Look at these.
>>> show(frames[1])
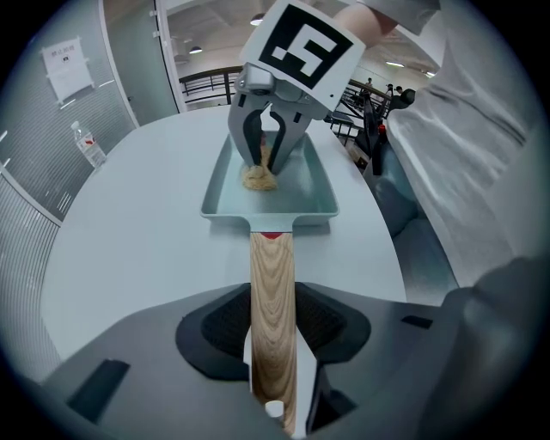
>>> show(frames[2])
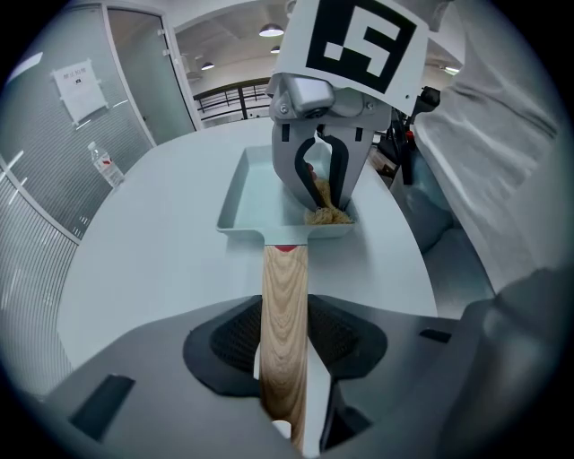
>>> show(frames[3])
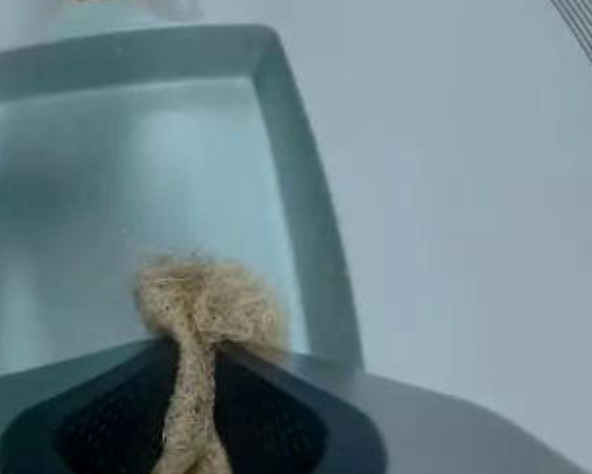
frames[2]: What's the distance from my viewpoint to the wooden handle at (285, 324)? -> approximately 83 millimeters
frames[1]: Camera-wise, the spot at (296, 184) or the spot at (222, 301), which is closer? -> the spot at (222, 301)
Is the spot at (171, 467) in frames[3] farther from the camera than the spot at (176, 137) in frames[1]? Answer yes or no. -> no
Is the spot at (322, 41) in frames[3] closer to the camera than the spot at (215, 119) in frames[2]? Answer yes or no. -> yes
